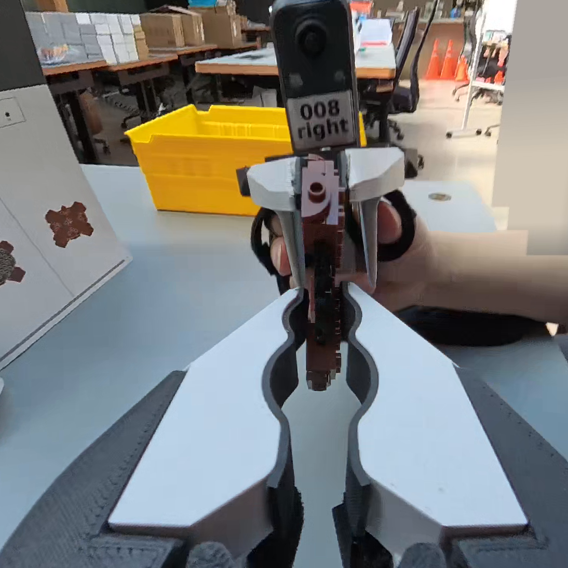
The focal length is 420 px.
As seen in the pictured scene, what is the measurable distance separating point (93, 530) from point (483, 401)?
7.3 centimetres

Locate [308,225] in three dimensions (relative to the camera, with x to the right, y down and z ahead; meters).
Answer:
(0.008, -0.016, 0.120)

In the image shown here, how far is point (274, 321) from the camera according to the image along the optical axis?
0.113m

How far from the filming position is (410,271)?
27.7 cm

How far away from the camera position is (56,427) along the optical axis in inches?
11.23

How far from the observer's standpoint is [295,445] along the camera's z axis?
10.16 inches

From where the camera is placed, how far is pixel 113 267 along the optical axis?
0.467 metres

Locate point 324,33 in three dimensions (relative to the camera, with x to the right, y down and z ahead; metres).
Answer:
(0.024, -0.135, 0.244)

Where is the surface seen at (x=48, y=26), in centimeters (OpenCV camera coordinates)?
(-144.8, -158.0, 298.6)

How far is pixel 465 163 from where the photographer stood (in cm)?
346.8

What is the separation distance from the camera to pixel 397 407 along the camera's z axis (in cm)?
8.1

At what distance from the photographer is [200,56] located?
4612 millimetres

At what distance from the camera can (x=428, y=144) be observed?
4.038 m

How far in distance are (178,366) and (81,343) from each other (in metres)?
0.092
